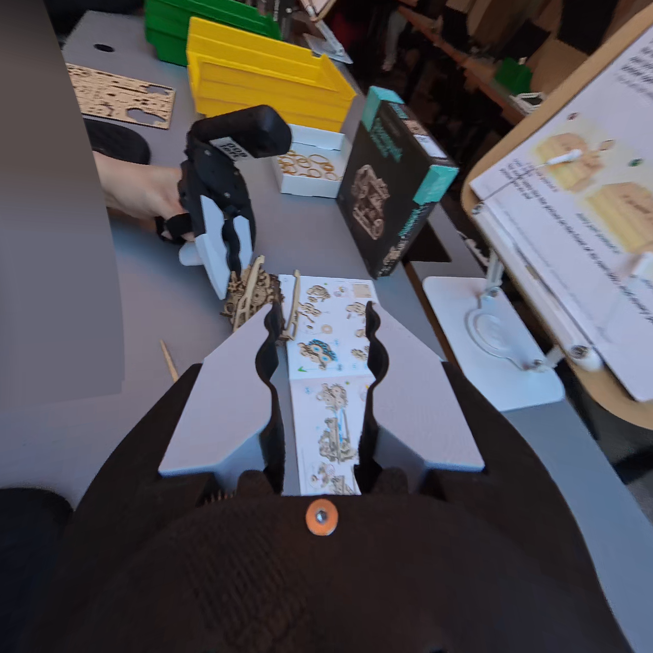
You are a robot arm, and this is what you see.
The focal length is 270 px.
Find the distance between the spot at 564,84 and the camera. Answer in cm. 29.3 cm.
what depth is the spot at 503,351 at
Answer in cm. 40.3 cm.
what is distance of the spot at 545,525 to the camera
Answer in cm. 5.2 cm.
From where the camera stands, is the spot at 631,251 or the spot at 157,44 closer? The spot at 631,251.
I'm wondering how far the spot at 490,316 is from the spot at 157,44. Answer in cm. 89.9 cm.
